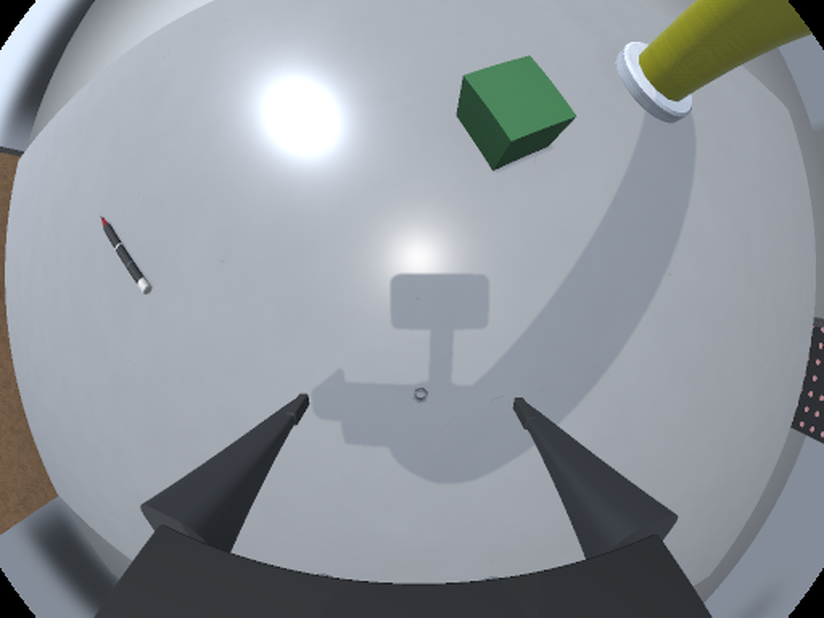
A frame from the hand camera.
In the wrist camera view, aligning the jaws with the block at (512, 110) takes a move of 5.8 centimeters right and 15.9 centimeters up.
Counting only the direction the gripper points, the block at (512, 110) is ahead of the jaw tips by 3.2 centimeters.
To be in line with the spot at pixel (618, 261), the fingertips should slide 16.2 centimeters right.
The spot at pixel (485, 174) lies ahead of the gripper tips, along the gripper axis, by 8.1 centimeters.
